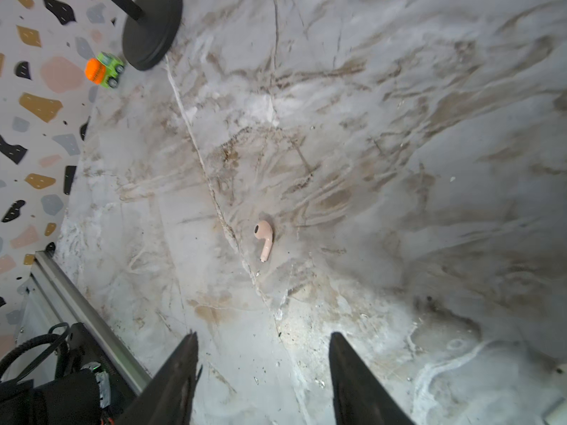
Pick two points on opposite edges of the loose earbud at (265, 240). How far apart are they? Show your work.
Real size ≈ 2.9 cm
Edge pixels: (260, 220), (269, 255)
Apparent size = sqrt((269 - 260)^2 + (255 - 220)^2) = 36 px
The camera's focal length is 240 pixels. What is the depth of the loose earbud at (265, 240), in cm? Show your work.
Distance from the camera = focal length * real size / apparent size = 240 * 2.9 / 36 = 19.3 cm
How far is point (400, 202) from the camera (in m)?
0.161
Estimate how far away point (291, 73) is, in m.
0.217
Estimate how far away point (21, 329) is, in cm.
45.3
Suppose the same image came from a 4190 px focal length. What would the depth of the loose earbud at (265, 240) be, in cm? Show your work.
Distance from the camera = focal length * real size / apparent size = 4190 * 2.9 / 36 = 337.5 cm
